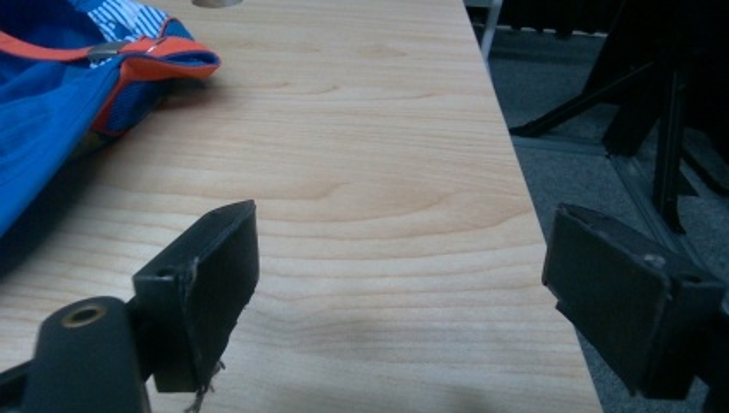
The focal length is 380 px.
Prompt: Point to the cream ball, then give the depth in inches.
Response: I can't answer that: there isn't a cream ball in the photo.

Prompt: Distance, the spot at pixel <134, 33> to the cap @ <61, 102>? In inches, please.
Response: Around 3.3 inches.

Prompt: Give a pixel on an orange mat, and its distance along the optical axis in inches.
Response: The camera can't see the orange mat from here.

